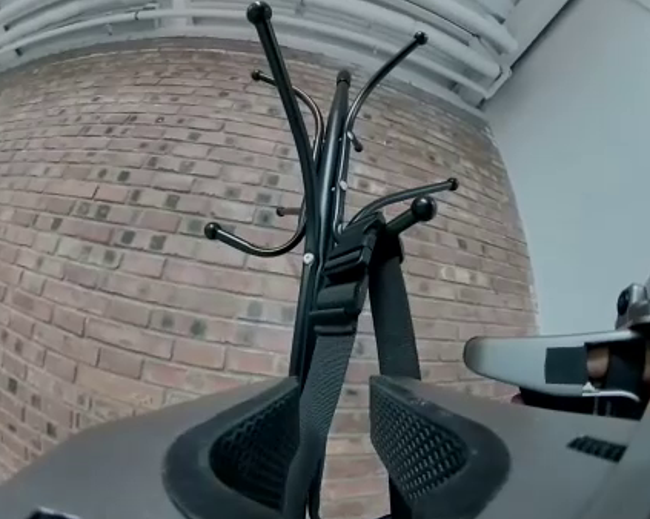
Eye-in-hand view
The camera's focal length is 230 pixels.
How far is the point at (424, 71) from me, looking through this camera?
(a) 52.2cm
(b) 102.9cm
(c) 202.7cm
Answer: b
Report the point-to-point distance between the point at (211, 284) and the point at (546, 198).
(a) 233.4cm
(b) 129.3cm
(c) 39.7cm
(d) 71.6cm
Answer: b
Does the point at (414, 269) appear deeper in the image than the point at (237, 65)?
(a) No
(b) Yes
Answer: a
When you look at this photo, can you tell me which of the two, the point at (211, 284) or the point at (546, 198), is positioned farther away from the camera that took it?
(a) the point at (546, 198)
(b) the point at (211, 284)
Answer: a
